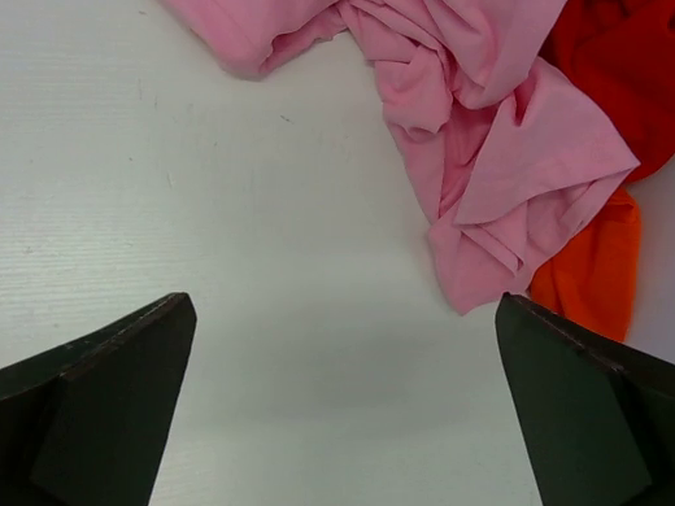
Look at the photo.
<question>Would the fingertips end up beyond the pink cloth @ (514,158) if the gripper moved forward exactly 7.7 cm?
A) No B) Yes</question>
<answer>A</answer>
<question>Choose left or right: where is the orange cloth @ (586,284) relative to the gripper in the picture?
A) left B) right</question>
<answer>B</answer>
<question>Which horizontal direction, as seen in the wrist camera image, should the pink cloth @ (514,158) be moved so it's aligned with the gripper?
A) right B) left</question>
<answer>B</answer>
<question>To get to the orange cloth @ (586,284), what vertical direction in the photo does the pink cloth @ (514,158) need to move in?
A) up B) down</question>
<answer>B</answer>
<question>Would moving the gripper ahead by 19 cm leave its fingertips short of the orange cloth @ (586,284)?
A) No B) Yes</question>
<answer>A</answer>
